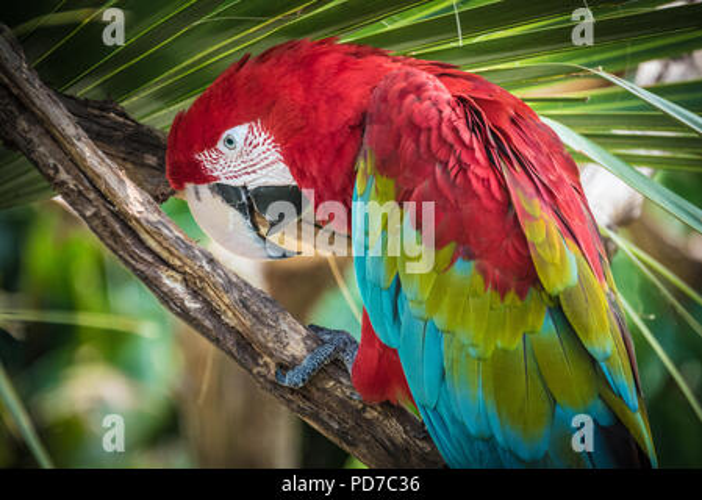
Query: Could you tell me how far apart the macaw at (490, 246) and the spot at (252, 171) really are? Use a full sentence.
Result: Measured in 3D, the distance from the macaw at (490, 246) to the spot at (252, 171) is 8.0 inches.
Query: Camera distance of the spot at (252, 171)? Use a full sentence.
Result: The estimated depth of the spot at (252, 171) from the camera is 26.6 inches.
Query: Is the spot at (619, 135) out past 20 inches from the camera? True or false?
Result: True
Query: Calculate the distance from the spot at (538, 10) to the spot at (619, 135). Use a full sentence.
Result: The distance separating the spot at (538, 10) and the spot at (619, 135) is roughly 5.3 inches.
